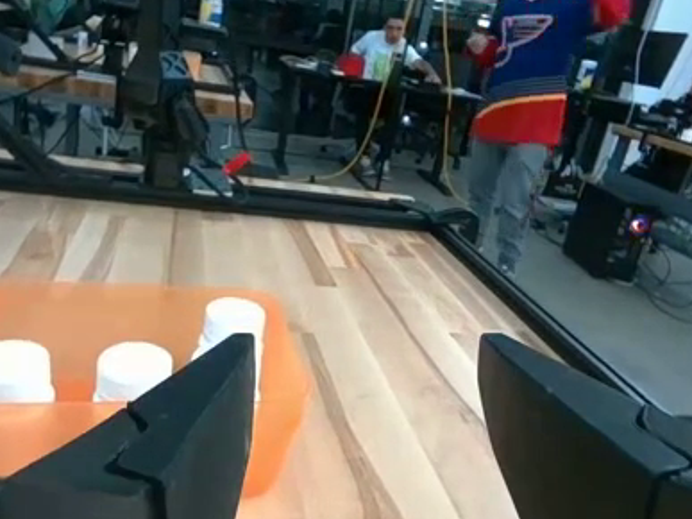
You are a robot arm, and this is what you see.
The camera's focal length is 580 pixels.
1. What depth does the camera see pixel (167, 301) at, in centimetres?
Roughly 37.6 cm from the viewpoint.
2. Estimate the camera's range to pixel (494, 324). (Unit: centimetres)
About 58.4 cm.
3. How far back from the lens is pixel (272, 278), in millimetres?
I'd say 586 mm.
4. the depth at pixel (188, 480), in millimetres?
69 mm or so.
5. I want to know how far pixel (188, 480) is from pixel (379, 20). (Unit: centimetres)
Just about 410.8 cm.
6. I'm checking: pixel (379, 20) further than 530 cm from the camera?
No.
